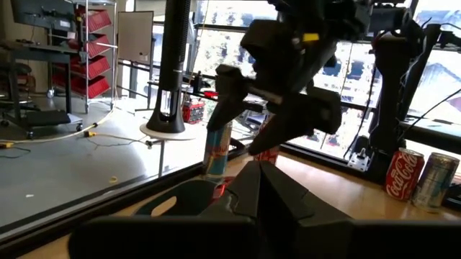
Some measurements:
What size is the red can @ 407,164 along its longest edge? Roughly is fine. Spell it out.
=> twelve centimetres
